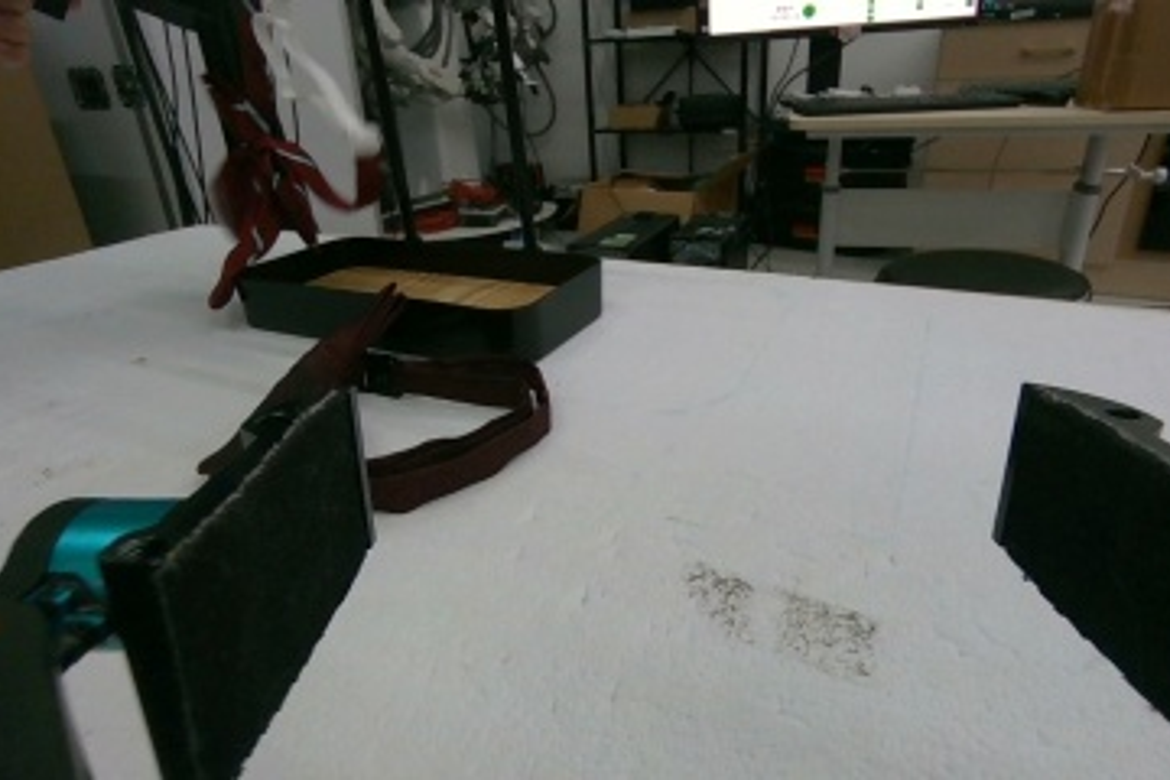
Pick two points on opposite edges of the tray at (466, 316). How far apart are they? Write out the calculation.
Actual size ≈ 20.0 cm
Edge pixels: (238, 287), (598, 309)
Apparent size = √((598 - 238)² + (309 - 287)²) = 361 px
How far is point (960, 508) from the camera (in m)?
0.219
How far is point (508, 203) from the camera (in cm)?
303.6
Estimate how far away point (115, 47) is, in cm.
178.0
